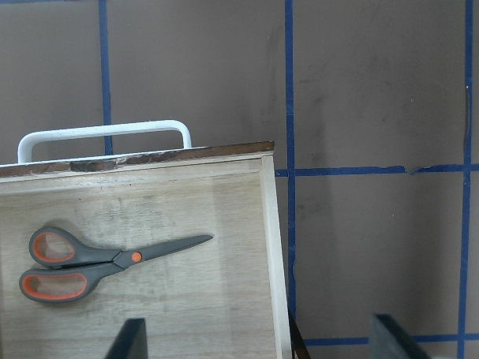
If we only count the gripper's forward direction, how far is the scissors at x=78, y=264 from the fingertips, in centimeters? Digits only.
21.4
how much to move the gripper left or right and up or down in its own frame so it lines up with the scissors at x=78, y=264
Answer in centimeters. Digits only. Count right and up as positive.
[-16.7, -3.9]
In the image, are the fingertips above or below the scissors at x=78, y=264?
below
